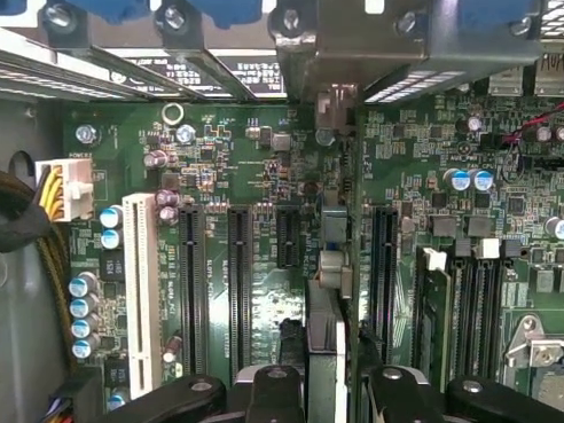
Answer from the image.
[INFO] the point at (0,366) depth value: 0.169 metres.
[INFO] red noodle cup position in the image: No red noodle cup in view.
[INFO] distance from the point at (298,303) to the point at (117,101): 0.114 metres.
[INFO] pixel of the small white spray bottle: Not in this picture.
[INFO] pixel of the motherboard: (248,167)
